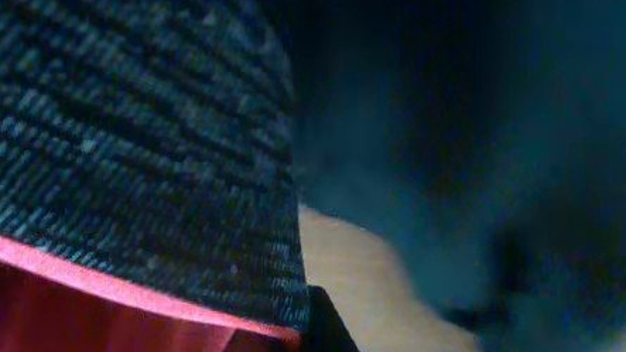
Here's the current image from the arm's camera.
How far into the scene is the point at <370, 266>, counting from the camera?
41.4 centimeters
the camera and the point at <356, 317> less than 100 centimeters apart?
Yep
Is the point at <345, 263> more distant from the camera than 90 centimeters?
Nope
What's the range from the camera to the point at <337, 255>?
42.7 centimeters
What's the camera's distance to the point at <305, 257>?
43.3 centimeters
